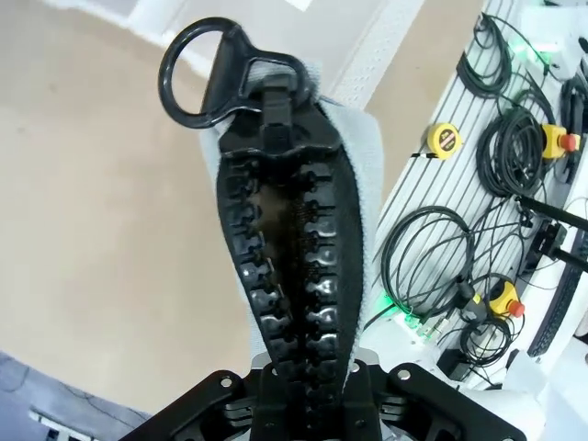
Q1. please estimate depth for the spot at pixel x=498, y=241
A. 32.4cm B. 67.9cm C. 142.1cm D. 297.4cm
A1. B

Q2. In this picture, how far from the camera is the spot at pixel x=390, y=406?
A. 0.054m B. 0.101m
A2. B

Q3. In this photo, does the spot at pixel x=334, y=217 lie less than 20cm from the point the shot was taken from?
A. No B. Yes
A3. B

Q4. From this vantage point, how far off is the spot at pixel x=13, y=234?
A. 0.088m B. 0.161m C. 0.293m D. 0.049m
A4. C

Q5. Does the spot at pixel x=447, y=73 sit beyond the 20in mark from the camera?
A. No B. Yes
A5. A

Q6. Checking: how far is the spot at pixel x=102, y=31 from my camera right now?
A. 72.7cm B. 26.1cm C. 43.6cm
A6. B

